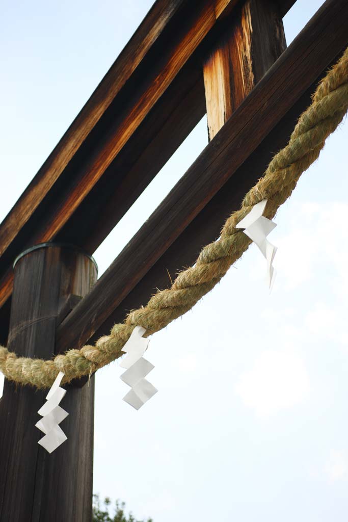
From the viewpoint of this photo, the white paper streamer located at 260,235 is 3.48 m away.
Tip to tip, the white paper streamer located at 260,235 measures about 0.34 m.
